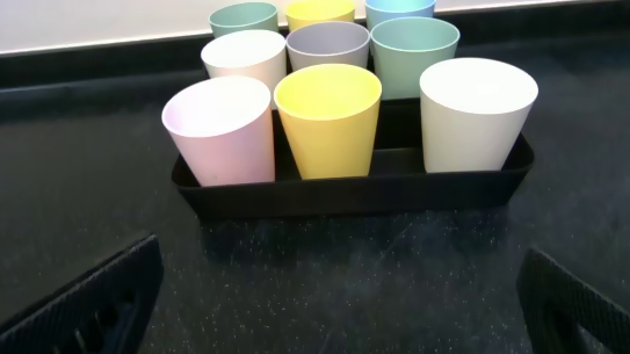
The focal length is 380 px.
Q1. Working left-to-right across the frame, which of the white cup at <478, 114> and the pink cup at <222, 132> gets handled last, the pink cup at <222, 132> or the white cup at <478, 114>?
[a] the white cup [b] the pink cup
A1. a

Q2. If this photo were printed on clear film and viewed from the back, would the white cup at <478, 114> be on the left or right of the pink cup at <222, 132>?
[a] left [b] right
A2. a

